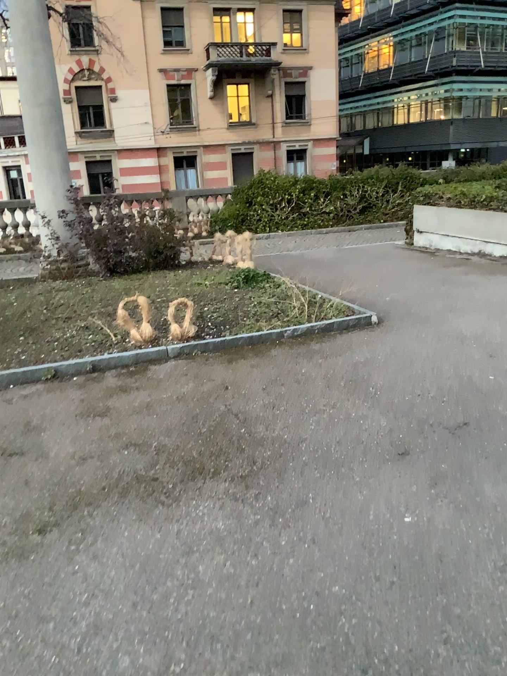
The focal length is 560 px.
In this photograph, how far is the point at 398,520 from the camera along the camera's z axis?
2262 millimetres

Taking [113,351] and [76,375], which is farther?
[113,351]

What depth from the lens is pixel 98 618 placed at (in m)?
1.90

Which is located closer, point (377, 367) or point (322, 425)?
point (322, 425)

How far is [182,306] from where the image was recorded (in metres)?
4.57

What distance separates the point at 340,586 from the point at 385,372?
196cm

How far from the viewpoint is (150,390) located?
3.70 meters

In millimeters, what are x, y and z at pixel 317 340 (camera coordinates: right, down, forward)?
(507, 79, 4406)

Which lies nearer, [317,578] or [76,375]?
[317,578]

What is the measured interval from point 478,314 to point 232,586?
3530 millimetres

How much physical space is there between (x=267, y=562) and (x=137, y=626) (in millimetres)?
507

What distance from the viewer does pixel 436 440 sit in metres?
2.83

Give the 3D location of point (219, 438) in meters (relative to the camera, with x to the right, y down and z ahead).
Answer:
(-0.18, 0.58, 3.03)

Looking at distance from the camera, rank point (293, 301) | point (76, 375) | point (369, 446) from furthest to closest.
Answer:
1. point (293, 301)
2. point (76, 375)
3. point (369, 446)

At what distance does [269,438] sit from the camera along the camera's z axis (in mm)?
2994

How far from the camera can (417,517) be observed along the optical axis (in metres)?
2.27

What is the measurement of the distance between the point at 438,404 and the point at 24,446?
234cm

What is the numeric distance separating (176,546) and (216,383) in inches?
64.4

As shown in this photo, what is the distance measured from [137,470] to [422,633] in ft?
5.00

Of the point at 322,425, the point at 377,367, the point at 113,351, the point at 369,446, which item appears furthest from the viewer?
the point at 113,351

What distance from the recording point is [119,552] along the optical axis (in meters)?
2.20

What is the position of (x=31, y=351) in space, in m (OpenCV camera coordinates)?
(-1.76, 0.16, 4.46)

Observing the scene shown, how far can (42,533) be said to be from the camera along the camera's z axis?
7.68 ft
